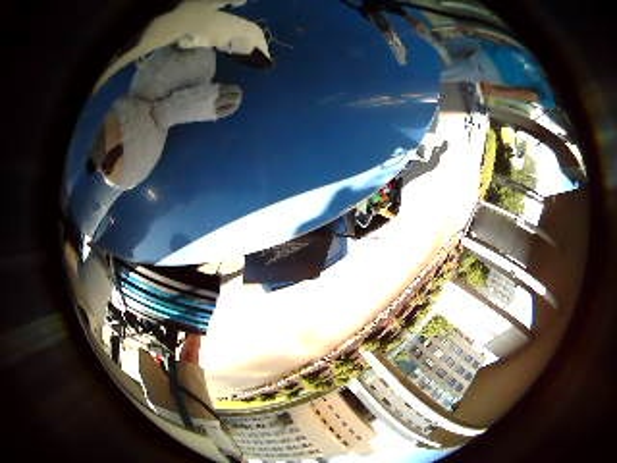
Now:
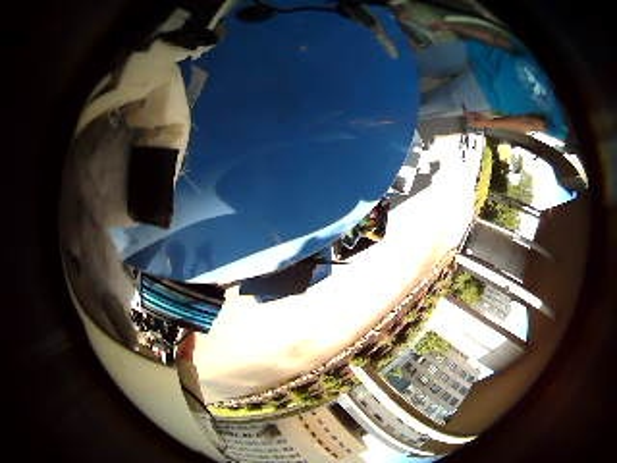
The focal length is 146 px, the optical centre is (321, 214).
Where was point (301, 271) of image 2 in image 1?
[315, 253]
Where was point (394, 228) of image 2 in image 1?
[403, 208]
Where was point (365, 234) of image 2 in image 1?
[378, 211]
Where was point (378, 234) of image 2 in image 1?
[392, 211]
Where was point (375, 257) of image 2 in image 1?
[388, 238]
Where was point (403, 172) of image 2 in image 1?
[422, 139]
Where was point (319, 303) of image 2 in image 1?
[329, 288]
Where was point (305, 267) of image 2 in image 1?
[319, 249]
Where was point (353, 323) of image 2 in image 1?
[364, 307]
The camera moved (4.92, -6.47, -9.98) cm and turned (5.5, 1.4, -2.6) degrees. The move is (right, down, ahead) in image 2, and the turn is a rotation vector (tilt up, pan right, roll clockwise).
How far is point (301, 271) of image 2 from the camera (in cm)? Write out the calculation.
Same point in image 1: (315, 253)
Lens distortion: small
Without the rotation = (315, 253) rotated by (-5.5, -1.4, 2.6) degrees = (309, 268)
Parallax in x = 309 − 301 = 8 px, too small to triangulate
Depth ≈ 69.2 cm
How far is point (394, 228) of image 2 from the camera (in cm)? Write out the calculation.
Same point in image 1: (403, 208)
Lens distortion: too large to triangulate
Depth ≈ 235.1 cm
